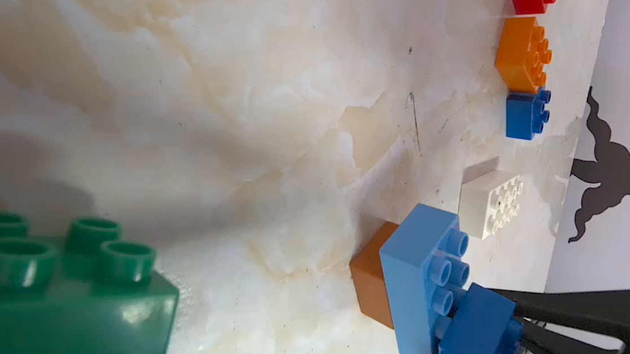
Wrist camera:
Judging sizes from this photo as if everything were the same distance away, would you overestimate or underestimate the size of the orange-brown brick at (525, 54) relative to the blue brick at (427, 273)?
underestimate
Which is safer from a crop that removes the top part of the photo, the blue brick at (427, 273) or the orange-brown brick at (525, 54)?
the blue brick
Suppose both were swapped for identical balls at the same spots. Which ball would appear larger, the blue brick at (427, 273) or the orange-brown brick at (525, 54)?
the blue brick
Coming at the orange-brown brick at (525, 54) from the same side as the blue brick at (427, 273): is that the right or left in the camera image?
left
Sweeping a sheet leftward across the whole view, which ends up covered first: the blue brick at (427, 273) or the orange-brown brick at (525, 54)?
the orange-brown brick
